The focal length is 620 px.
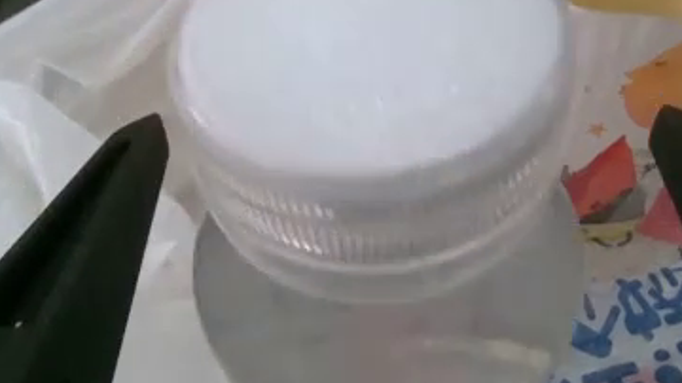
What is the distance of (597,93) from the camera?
182 millimetres

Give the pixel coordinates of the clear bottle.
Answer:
(370, 33)

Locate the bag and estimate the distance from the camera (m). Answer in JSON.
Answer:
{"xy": [38, 109], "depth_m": 0.208}

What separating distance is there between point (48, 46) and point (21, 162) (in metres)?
0.05

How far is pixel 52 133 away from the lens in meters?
0.20

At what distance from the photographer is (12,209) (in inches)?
7.62

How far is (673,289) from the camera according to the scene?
0.789 ft

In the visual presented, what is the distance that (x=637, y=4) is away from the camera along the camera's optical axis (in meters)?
0.16

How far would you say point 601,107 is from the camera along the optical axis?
0.19 m

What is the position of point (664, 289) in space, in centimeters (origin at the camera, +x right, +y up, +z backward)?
(12.7, -3.8, -24.2)

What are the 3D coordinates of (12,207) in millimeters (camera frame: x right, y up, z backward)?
(-100, -5, -194)

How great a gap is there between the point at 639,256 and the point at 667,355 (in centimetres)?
4.4

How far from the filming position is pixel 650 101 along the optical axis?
18.4cm

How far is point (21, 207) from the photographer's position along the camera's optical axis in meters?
0.19
